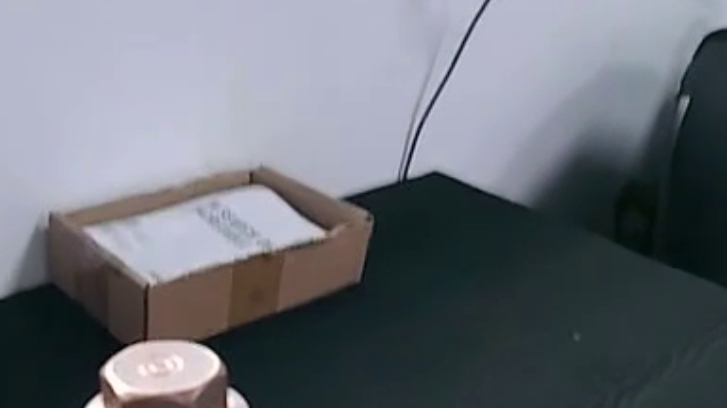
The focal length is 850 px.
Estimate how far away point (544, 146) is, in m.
0.913
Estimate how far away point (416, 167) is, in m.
0.778
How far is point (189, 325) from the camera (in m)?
0.490
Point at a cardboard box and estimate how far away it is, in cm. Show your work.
Position in the image: (218, 299)
Edge pixels: (65, 291), (371, 218)
Size in pixels = sqrt((371 - 65)**2 + (291 - 218)**2) = 315 px
Real size ~ 20.3 cm
Depth = focal length * real size / size in pixels = 850 * 20.3 / 315 = 54.8 cm
